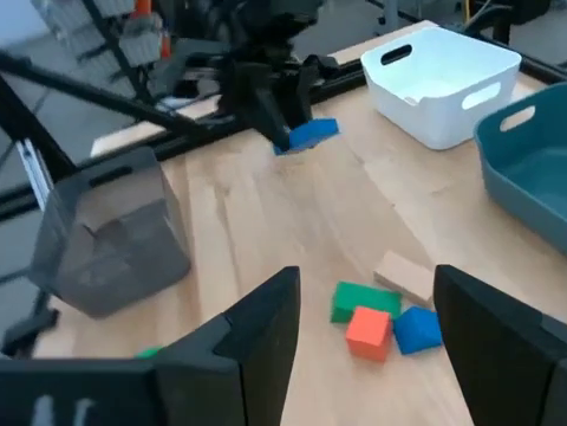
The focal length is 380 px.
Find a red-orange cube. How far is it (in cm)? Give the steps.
Position in the image: (370, 326)
Opposite edges: (364, 357), (374, 310)
Size in pixels = sqrt((374 - 364)^2 + (357 - 310)^2) = 48 px
Physical size ≈ 3.8 cm
Distance from the camera = focal length * physical size / size in pixels = 380 * 3.8 / 48 = 30.1 cm
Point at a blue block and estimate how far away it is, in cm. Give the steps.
Position in the image: (415, 326)
Opposite edges: (411, 307), (422, 349)
Size in pixels = sqrt((422 - 411)^2 + (349 - 307)^2) = 43 px
Physical size ≈ 3.4 cm
Distance from the camera = focal length * physical size / size in pixels = 380 * 3.4 / 43 = 30.0 cm
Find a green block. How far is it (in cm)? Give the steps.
Position in the image: (354, 295)
Opposite edges: (332, 302), (401, 302)
Size in pixels = 401 - 332 = 69 px
Physical size ≈ 6.2 cm
Distance from the camera = focal length * physical size / size in pixels = 380 * 6.2 / 69 = 34.1 cm
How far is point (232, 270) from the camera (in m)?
0.424
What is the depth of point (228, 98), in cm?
34.0
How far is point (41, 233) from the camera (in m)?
0.418
